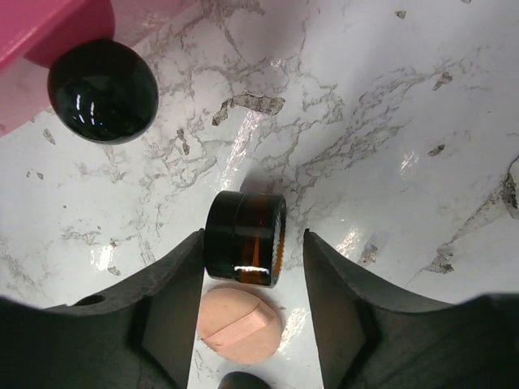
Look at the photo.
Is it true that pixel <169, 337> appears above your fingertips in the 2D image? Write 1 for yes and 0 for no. 0
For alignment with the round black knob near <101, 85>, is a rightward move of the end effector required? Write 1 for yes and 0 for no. 0
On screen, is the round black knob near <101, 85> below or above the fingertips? above
